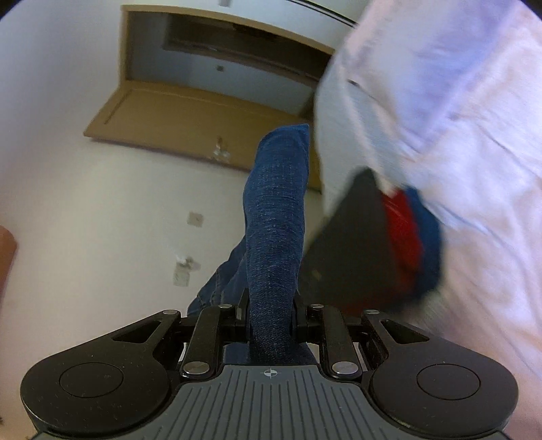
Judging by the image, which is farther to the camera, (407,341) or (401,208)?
(401,208)

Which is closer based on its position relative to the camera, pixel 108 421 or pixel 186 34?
pixel 108 421

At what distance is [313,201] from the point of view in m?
1.987

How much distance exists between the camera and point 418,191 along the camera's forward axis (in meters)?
0.433

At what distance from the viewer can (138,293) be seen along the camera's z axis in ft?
3.989

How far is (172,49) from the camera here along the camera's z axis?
7.595 ft

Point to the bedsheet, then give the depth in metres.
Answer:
(458, 118), 0.348 metres

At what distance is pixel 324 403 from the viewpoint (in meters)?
0.047

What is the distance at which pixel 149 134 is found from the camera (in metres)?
1.583

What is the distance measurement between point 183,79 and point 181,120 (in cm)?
156.1

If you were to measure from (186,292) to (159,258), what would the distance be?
10.02 inches

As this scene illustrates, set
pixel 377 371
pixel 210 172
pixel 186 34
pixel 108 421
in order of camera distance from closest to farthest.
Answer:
1. pixel 108 421
2. pixel 377 371
3. pixel 210 172
4. pixel 186 34

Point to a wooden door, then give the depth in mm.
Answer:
(190, 114), 1772 mm

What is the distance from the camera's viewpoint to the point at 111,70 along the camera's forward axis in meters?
1.556

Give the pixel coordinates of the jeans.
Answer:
(276, 237)

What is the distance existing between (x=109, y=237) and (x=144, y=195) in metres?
0.362

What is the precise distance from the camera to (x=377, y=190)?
1.305 ft

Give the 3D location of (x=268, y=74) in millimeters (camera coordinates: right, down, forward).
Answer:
(-47, -2038, 2741)

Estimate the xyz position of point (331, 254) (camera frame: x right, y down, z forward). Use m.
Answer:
(0.109, 0.035, 0.458)

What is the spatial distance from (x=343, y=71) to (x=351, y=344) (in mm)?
988
